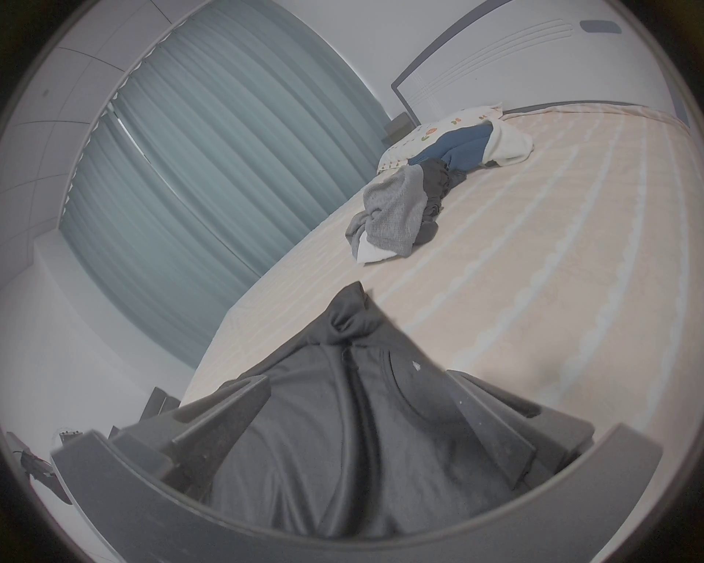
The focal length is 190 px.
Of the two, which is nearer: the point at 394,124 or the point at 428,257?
the point at 428,257

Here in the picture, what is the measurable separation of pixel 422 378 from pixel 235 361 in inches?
21.74

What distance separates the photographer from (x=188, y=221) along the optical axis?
4.005ft

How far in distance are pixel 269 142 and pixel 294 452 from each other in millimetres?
1659

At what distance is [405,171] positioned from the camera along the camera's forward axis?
330 mm

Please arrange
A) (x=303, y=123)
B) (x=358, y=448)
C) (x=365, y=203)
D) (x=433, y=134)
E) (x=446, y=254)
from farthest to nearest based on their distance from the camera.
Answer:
(x=303, y=123) → (x=433, y=134) → (x=365, y=203) → (x=446, y=254) → (x=358, y=448)

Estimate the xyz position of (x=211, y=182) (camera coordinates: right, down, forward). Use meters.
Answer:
(-1.077, -0.765, 1.155)

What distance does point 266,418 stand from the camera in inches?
9.70

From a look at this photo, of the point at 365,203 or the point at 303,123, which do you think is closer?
the point at 365,203

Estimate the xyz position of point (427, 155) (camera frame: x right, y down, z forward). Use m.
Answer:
(0.186, -0.307, 0.390)

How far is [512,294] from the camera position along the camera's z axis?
0.156 m

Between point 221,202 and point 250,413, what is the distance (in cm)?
166.4

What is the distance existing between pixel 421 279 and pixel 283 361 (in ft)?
0.934

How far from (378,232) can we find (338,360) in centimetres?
21.1

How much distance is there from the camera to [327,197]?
4.666 feet

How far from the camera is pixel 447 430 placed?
0.116 meters

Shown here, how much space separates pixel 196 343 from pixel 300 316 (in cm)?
214.2

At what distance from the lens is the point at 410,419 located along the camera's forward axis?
0.141m

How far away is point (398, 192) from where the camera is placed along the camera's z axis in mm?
300

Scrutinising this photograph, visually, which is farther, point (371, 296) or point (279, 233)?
point (279, 233)

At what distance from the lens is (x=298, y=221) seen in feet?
4.766

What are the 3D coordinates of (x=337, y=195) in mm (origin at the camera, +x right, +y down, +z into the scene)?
(-111, -690, 1430)

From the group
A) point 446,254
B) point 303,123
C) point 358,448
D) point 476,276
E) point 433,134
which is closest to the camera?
point 358,448
